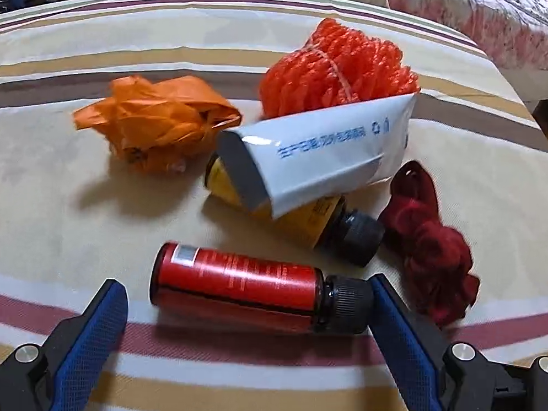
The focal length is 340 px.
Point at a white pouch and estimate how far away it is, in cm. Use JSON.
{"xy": [293, 160], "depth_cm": 9.8}
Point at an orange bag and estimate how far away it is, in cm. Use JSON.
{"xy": [155, 125], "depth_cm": 12.2}
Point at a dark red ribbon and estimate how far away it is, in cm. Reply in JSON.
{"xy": [436, 255], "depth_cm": 10.6}
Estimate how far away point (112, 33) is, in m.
0.237
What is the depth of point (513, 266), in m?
0.127
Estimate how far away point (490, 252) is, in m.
0.132
